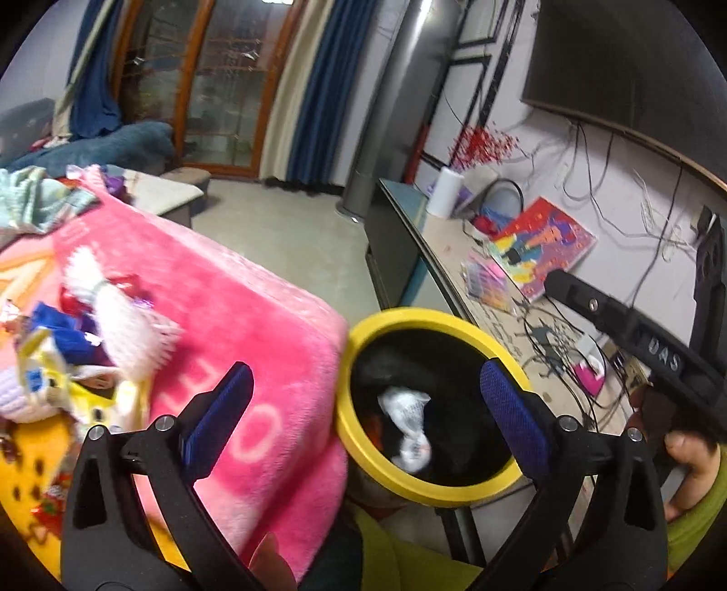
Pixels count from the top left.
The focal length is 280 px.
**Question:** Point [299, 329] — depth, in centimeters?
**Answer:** 24.4cm.

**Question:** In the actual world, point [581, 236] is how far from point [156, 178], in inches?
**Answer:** 56.0in.

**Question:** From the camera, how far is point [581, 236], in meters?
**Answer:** 0.640m.

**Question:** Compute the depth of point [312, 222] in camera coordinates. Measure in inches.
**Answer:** 67.7in.

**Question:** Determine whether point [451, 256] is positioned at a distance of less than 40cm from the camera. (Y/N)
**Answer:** N.

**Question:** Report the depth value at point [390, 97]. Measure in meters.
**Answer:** 1.439m.

